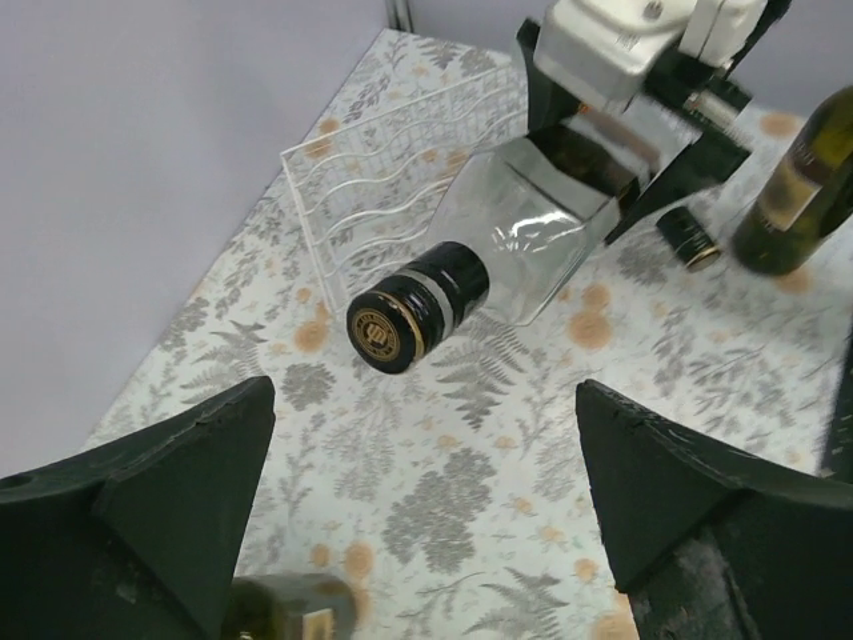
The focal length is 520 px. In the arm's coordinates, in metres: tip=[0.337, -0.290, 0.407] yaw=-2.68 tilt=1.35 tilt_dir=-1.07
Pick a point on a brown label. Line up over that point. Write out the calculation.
Brown label: pixel (375, 332)
Going straight down, the gripper lands at: (491, 532)
Error right in the picture: about -0.015 m
Error up in the picture: about 0.021 m
Picture right, in the arm's axes = (cos(yaw), sin(yaw)) = (cos(-2.68), sin(-2.68)) = (-0.895, -0.445)
Picture up, in the arm's axes = (-sin(yaw), cos(yaw)) = (0.445, -0.895)
Move = error right * picture right + error up * picture up = -0.015 * (-0.895, -0.445) + 0.021 * (0.445, -0.895) = (0.023, -0.012) m
New position = tip + move = (0.337, -0.290) + (0.023, -0.012) = (0.360, -0.302) m
Length of the move = sqrt(0.023^2 + (-0.012)^2) = 0.026 m
Lined up before the move (within 0.02 m)? 0.026 >= 0.02, so no
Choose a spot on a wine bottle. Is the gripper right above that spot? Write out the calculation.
Wine bottle: pixel (528, 207)
Going straight down, the gripper lands at: (491, 532)
Error right in the picture: about 0.038 m
Error up in the picture: about 0.083 m
Picture right, in the arm's axes = (cos(yaw), sin(yaw)) = (cos(-2.68), sin(-2.68)) = (-0.895, -0.445)
Picture up, in the arm's axes = (-sin(yaw), cos(yaw)) = (0.445, -0.895)
Move = error right * picture right + error up * picture up = 0.038 * (-0.895, -0.445) + 0.083 * (0.445, -0.895) = (0.003, -0.091) m
New position = tip + move = (0.337, -0.290) + (0.003, -0.091) = (0.340, -0.381) m
Length of the move = sqrt(0.003^2 + (-0.091)^2) = 0.091 m
Lined up (within 0.02 m)? 0.091 >= 0.02, so no
